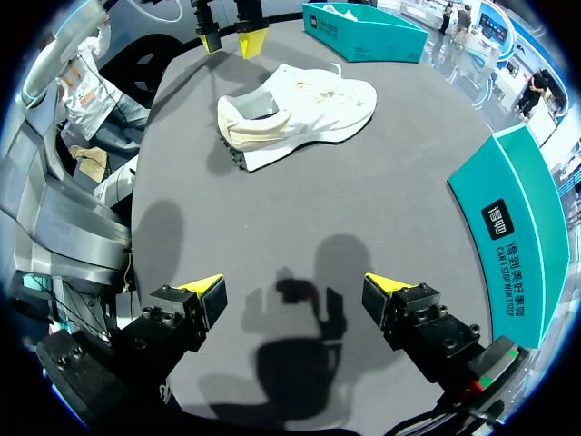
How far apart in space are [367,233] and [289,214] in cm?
11.5

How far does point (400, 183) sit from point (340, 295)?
19.6 centimetres

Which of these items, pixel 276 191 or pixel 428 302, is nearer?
pixel 428 302

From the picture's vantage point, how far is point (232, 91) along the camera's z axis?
1.301ft

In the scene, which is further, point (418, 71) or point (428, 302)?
point (418, 71)

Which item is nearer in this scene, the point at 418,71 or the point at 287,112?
the point at 287,112

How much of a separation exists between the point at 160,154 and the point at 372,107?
452 millimetres

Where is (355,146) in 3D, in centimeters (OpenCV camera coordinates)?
(10.4, -10.7, 30.7)

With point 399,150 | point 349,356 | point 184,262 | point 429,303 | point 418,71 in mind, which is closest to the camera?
point 429,303

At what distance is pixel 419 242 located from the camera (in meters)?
0.241

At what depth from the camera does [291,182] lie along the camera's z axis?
0.293m

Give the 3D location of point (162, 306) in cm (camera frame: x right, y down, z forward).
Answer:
(-5.8, 4.3, 6.2)

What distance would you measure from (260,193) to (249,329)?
0.201m

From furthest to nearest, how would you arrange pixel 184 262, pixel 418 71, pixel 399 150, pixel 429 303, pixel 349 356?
pixel 418 71
pixel 399 150
pixel 184 262
pixel 349 356
pixel 429 303

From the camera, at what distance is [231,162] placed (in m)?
0.317

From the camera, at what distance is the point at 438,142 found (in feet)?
0.982

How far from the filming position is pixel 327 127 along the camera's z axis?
11.03 inches

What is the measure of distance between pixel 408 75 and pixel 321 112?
40.4cm

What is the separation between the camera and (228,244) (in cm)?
26.7

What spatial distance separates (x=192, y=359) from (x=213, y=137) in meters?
0.408

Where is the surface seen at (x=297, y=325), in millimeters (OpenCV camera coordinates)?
(3, 153, 221)

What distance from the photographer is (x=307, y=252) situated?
25.5 cm

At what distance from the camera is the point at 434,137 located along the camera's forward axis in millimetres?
304
